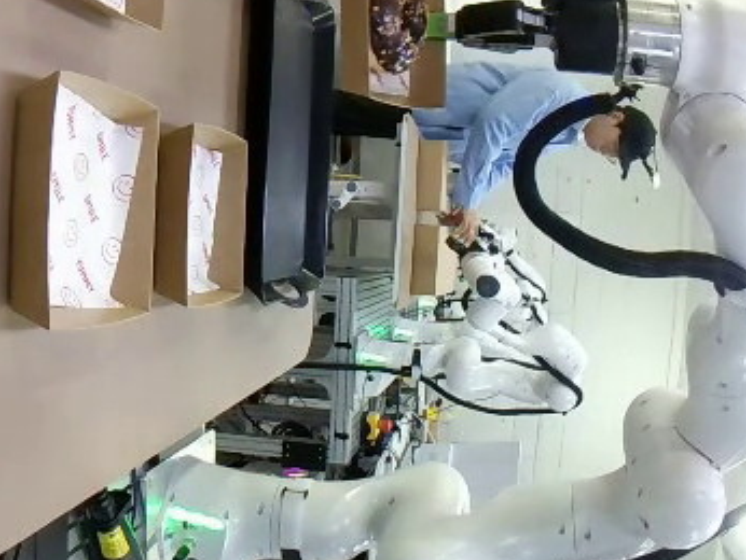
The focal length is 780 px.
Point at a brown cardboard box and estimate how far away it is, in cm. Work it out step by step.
Pixel: (227, 246)
Edge pixels: (198, 307), (204, 126)
Size in pixels = sqrt((204 - 198)^2 + (307 - 126)^2) = 181 px
True size ≈ 15.6 cm
Distance = focal length * true size / size in pixels = 780 * 15.6 / 181 = 67.2 cm
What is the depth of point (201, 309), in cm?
72.0
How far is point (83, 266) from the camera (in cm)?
49.3
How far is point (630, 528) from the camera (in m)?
0.826
